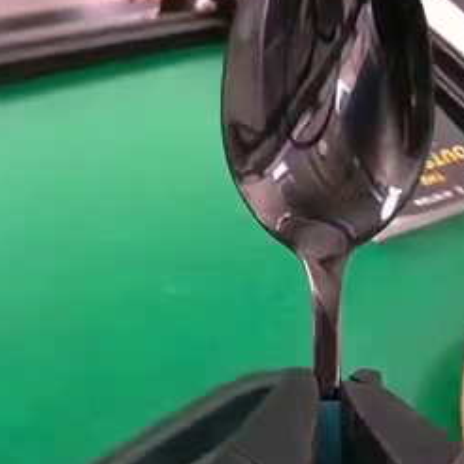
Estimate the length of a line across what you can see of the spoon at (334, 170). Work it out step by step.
Actual size ≈ 3.5 cm
Edge pixels: (231, 170), (421, 170)
Size in the image = 421 − 231 = 190 px
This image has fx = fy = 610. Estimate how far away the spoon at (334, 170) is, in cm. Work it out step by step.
Depth = focal length × actual size / size in the image = 610 × 3.5 / 190 = 11.2 cm
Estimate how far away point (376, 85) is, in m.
0.107
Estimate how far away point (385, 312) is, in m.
0.388
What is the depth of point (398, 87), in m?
0.107
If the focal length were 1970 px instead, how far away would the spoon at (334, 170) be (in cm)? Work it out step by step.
Depth = focal length × actual size / size in the image = 1970 × 3.5 / 190 = 36.3 cm
